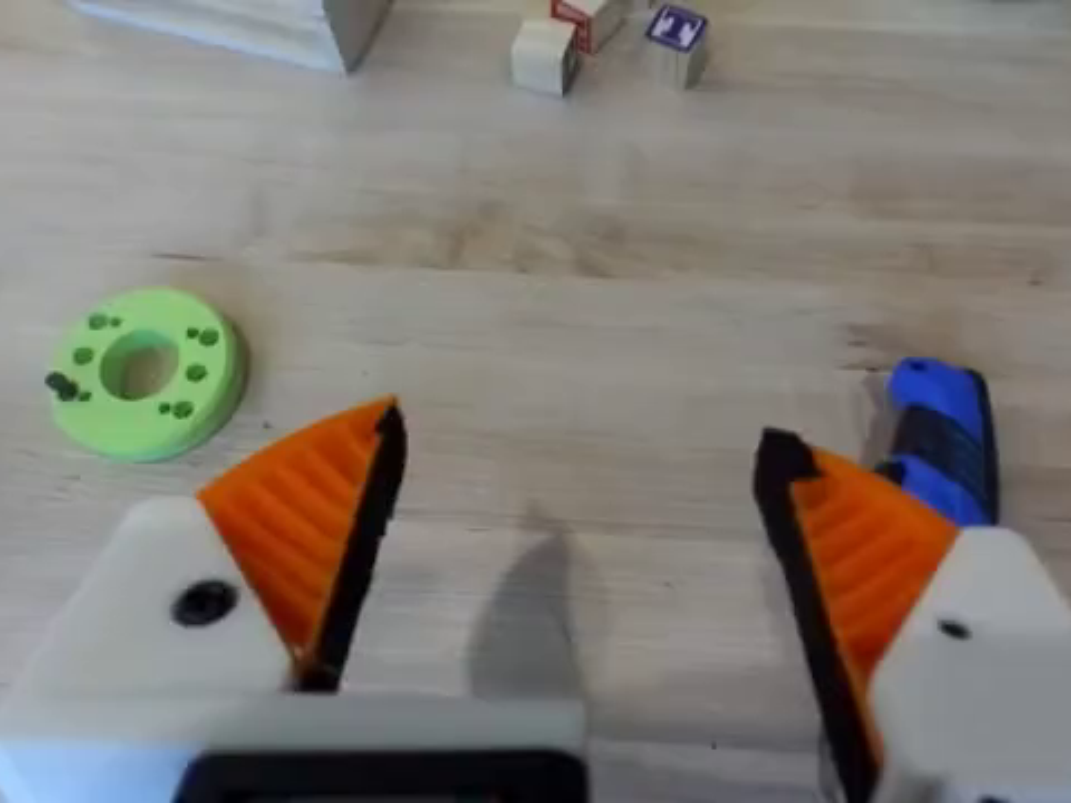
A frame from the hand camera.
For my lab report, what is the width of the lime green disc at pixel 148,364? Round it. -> 9 cm.
